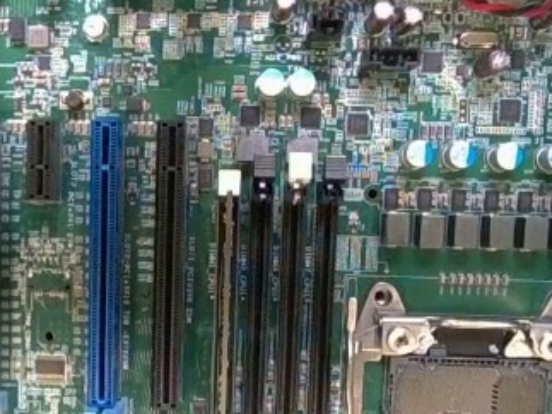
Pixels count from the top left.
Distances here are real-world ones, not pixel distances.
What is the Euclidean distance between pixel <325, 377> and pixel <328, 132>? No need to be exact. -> Around 0.08 m, point to point.
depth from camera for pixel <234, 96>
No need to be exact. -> The camera is 0.21 m from pixel <234, 96>.
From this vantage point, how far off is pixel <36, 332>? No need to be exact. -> Roughly 0.21 m.
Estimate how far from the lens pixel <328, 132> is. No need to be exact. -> 0.22 m from the camera.
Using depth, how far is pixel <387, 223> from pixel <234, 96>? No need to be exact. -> I get 0.06 m.
